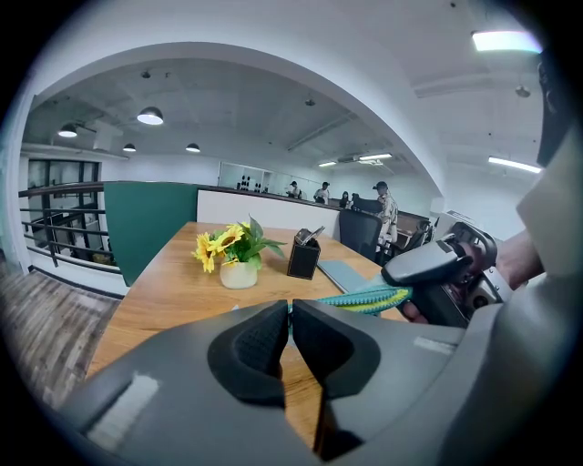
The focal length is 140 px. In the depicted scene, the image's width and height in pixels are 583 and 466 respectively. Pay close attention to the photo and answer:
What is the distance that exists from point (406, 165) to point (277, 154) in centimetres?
456.6

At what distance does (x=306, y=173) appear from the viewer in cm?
522.1

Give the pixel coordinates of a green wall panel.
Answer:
(150, 223)

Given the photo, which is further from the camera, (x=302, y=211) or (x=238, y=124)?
(x=238, y=124)

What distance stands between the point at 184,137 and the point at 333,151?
205.25 inches

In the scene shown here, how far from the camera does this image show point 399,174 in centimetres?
376.4

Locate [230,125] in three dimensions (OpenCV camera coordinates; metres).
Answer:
(-2.006, -3.492, 3.530)

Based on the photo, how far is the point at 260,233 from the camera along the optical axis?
0.379 m

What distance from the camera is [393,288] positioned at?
0.101 meters

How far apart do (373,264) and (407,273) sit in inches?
27.18

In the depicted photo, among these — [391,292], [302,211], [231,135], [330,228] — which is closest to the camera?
[391,292]

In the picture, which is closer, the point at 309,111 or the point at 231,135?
the point at 309,111

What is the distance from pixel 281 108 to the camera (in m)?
2.655

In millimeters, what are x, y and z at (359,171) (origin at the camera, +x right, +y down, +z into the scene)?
(2576, -2378, 4726)

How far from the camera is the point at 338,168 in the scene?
16.964 feet

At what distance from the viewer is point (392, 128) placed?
1.217 m

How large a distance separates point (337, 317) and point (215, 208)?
894mm

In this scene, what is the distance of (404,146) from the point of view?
57.20 inches
